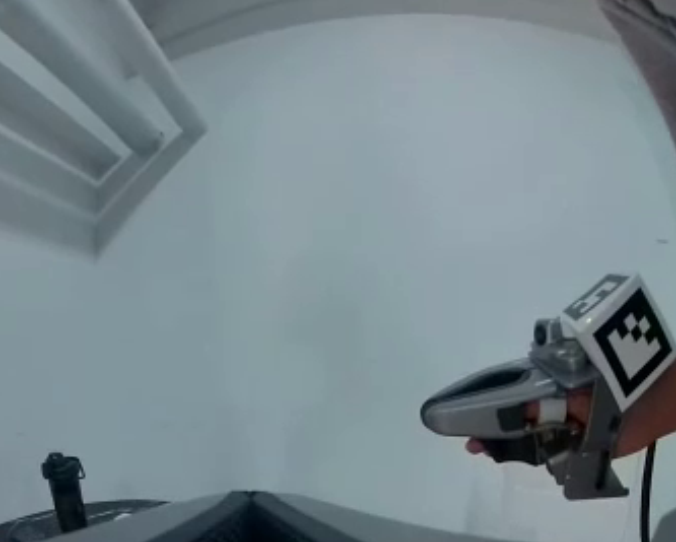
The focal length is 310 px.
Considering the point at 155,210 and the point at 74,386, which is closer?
the point at 74,386

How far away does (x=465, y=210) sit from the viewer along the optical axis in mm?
1032

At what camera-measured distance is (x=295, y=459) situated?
33.02 inches

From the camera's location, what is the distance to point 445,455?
85.1 centimetres

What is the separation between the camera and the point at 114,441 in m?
0.829

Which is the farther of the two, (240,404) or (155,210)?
(155,210)

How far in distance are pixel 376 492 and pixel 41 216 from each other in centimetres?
146.9

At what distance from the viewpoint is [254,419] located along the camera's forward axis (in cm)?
87.1

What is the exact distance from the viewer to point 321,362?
919 millimetres

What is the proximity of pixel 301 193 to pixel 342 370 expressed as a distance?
596mm

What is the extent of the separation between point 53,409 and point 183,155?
106.6cm

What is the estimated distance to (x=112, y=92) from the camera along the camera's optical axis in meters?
0.803

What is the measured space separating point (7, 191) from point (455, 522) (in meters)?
1.797

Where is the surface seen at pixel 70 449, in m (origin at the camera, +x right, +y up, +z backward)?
(-0.867, -0.570, -0.638)

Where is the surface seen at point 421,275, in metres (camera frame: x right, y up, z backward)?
(0.257, -0.009, -0.982)

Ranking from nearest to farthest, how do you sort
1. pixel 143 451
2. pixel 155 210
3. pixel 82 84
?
pixel 82 84 < pixel 143 451 < pixel 155 210

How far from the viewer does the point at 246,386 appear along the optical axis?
897 mm

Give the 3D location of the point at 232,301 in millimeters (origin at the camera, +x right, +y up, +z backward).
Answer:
(-343, -94, -966)

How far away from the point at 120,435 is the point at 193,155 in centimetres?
114.4

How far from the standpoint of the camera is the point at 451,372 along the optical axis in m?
0.912

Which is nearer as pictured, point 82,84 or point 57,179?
point 82,84

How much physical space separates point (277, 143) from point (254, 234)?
36.1cm

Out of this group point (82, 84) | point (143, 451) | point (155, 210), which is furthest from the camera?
point (155, 210)
